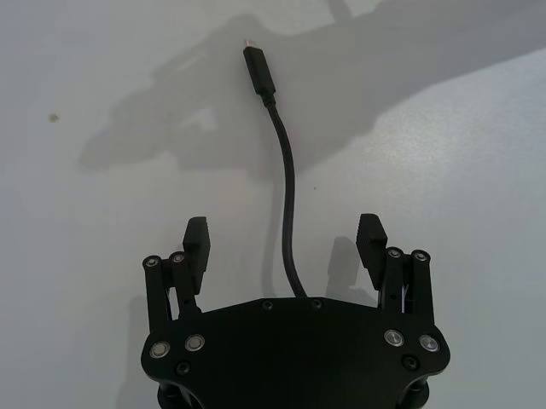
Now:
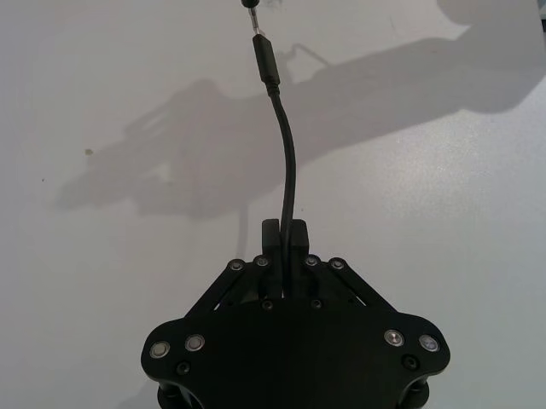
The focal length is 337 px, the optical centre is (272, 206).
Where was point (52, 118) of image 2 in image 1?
[16, 77]
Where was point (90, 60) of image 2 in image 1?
[62, 11]
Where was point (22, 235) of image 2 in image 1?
out of view
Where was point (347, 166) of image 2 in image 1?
[366, 134]
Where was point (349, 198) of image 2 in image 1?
[369, 172]
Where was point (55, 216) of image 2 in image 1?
[19, 193]
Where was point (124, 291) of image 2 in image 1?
[102, 281]
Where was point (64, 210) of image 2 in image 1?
[31, 185]
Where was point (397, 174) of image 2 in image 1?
[425, 143]
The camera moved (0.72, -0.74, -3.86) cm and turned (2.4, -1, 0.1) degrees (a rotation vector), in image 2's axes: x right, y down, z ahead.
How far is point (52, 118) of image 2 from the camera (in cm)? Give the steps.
Same point in image 1: (16, 77)
Lens distortion: small
With the camera's turn undone = (16, 77) rotated by (-2.4, 1, -0.1) degrees = (29, 95)
Disparity in x = 29 − 52 = -23 px
Pixels from centre = 29 − 272 = -243 px
Depth = (focal length × move right − pixels from centre × move ahead) ÷ disparity = (337 × 0.72 − (-243) × (-3.86)) ÷ (-23) = (242.64 − 937.98) ÷ (-23) = -695.34 ÷ (-23) = 30.2 cm
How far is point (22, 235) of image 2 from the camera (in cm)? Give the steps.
Same point in image 1: out of view, so can't triangulate
Depth ≈ 25.5 cm
